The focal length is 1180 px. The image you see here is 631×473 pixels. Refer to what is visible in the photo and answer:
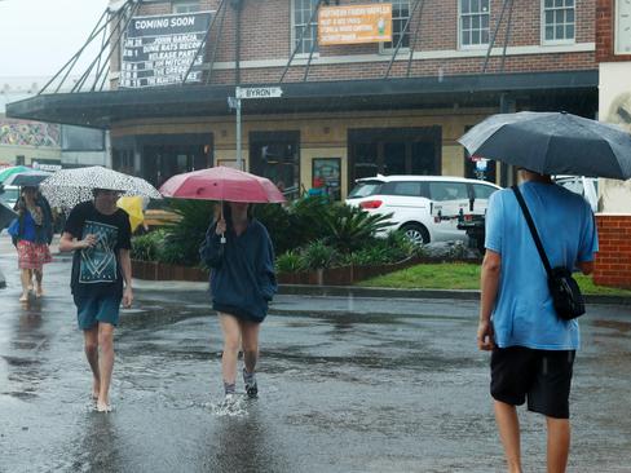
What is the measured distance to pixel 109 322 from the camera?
335 inches

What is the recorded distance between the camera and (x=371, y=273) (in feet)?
63.9

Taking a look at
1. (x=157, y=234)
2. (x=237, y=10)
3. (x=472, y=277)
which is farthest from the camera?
(x=237, y=10)

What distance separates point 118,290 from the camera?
8.62 m

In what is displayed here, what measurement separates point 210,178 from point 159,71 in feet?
90.8

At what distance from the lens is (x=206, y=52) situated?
3562 centimetres

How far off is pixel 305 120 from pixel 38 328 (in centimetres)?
2195

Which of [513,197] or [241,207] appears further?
[241,207]

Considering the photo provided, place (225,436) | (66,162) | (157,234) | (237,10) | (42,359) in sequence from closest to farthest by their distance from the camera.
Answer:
(225,436)
(42,359)
(157,234)
(237,10)
(66,162)

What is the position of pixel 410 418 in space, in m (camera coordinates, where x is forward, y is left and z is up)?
(8.31, -0.67, -1.28)

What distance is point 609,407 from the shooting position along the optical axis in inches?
342

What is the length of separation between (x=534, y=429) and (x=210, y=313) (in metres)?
7.70

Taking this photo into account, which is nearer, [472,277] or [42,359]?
[42,359]

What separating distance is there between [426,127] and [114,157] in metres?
11.3

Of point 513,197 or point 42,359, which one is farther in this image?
point 42,359

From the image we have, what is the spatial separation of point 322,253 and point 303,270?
1.54 ft

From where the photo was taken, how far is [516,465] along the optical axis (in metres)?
5.92

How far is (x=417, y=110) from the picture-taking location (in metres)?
33.5

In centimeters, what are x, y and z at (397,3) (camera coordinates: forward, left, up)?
(3404, -237, 674)

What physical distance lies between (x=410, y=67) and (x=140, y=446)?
26485mm

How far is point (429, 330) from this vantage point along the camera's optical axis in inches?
528

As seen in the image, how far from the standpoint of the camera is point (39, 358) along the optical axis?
36.4 ft

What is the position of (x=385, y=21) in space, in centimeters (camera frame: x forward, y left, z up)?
(3328, -199, 608)
